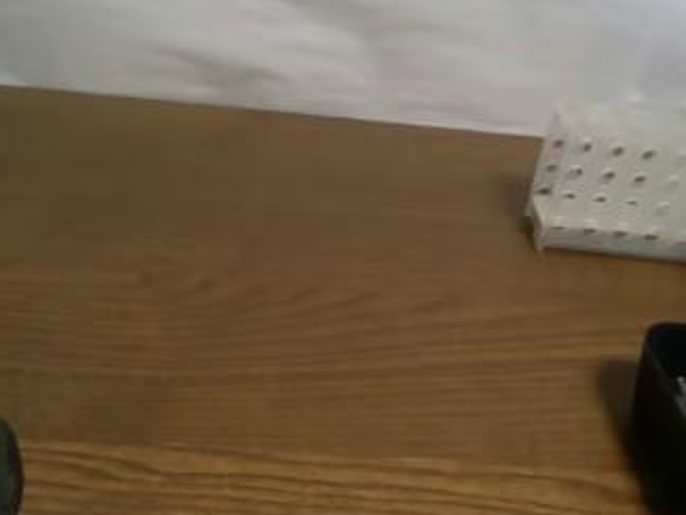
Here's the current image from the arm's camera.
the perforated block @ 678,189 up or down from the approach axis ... down
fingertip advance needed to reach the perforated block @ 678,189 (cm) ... 35.5
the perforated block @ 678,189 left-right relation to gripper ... right
